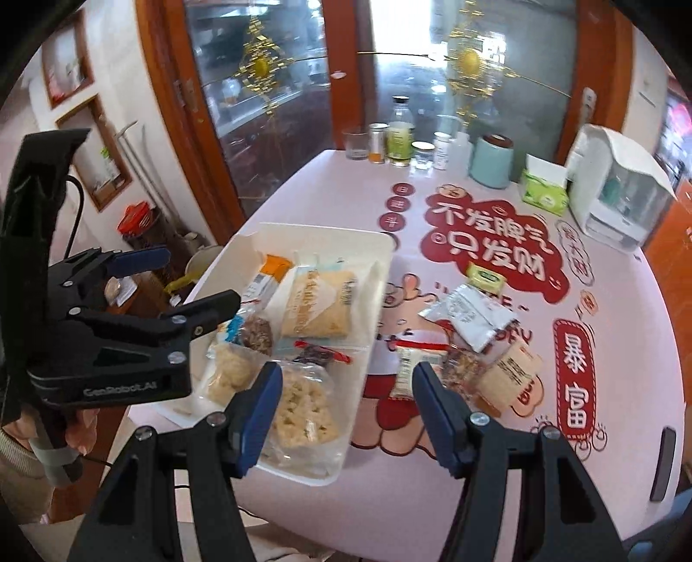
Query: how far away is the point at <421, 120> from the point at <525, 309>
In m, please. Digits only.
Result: 0.582
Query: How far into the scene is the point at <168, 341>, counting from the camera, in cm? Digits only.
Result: 9.5
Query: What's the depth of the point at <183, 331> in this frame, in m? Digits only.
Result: 0.103
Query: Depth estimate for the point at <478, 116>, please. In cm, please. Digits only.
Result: 53.0
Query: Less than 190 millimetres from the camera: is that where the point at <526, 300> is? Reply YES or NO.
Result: NO
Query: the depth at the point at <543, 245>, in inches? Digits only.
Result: 17.7
